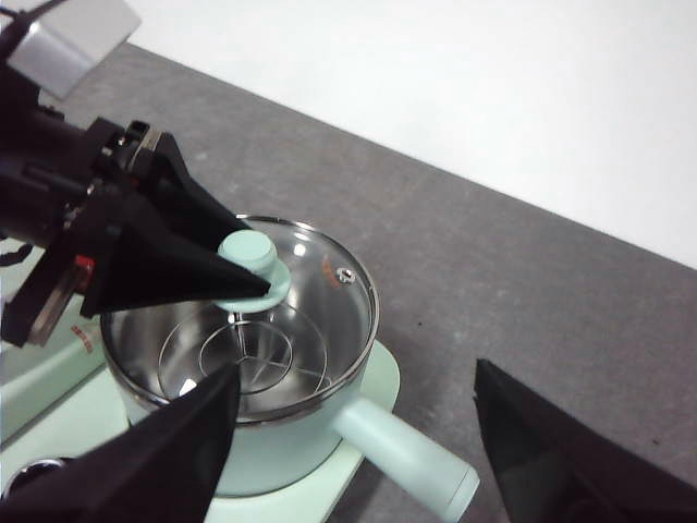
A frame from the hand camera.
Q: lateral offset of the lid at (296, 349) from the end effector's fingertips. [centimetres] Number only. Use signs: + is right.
-4.1
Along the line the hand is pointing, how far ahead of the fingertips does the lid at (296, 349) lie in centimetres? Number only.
17.9
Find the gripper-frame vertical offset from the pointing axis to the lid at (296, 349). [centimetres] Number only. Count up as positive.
-10.2
